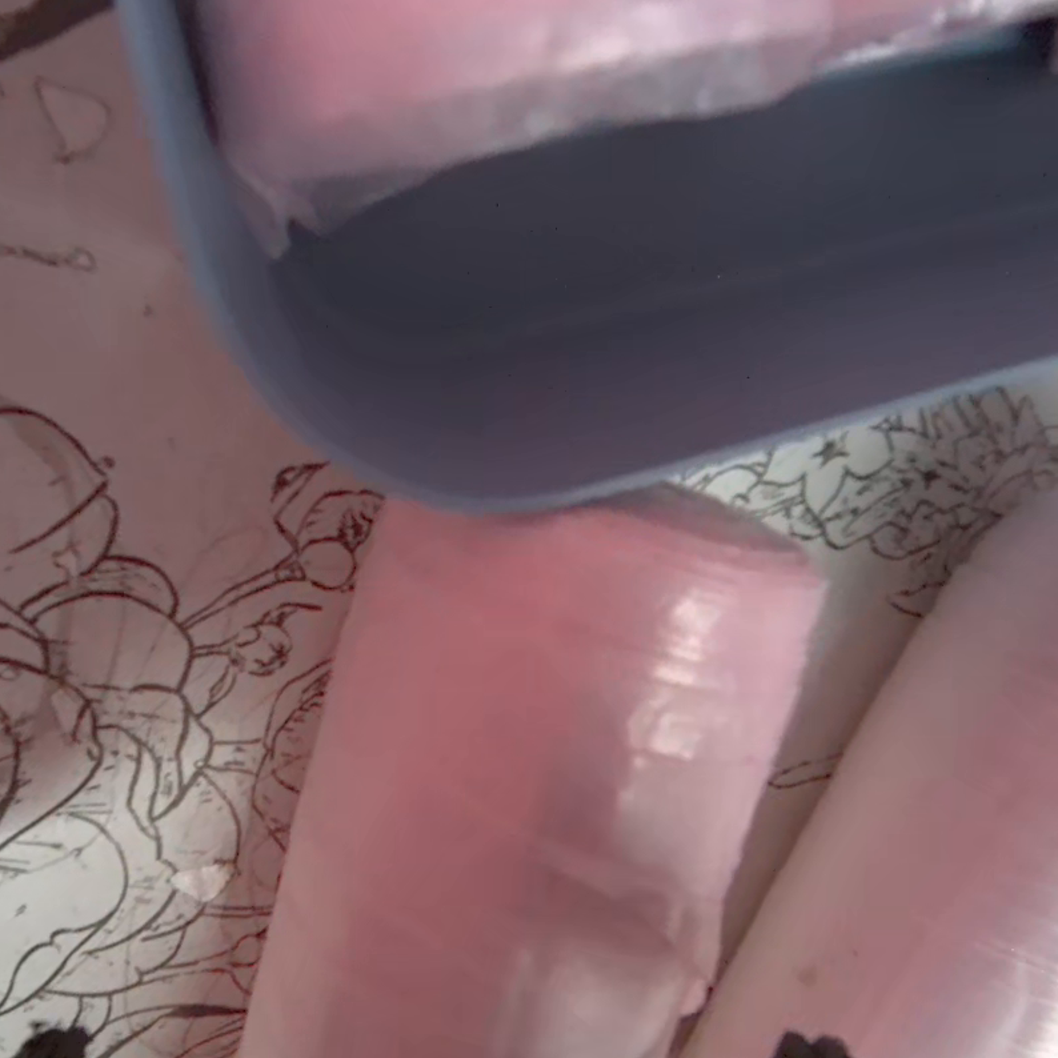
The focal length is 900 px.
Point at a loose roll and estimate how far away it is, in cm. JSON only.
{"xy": [493, 848], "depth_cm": 8.4}
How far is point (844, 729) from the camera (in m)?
0.146
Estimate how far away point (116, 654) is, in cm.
11.6
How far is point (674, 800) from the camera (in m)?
0.083
